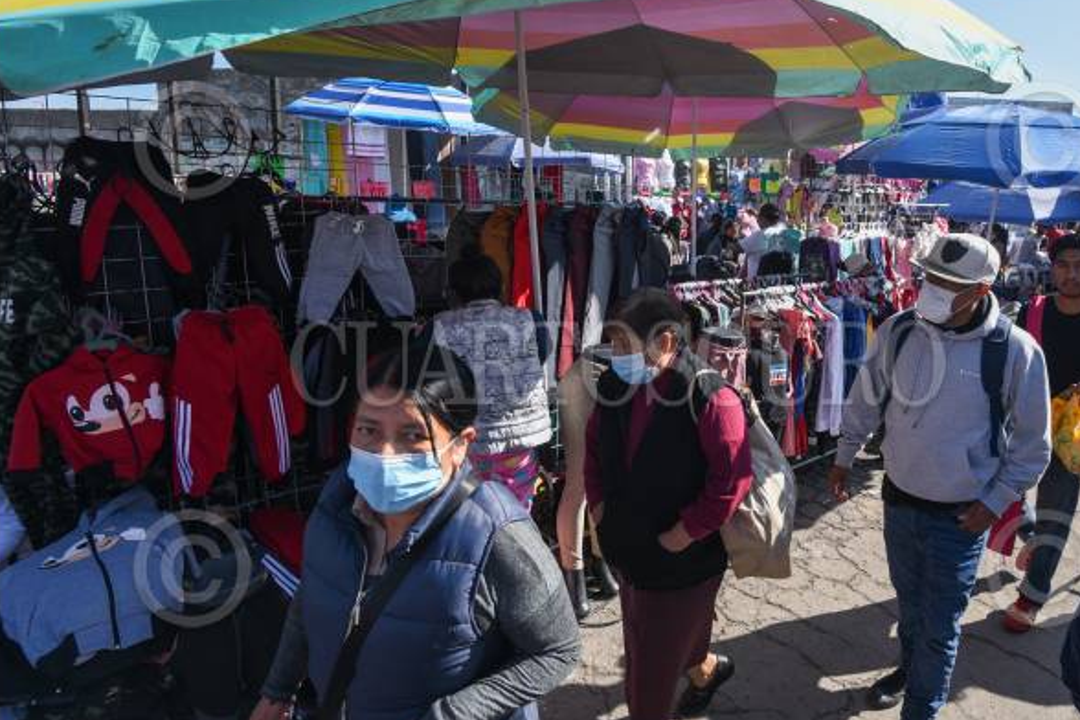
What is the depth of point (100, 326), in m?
3.07
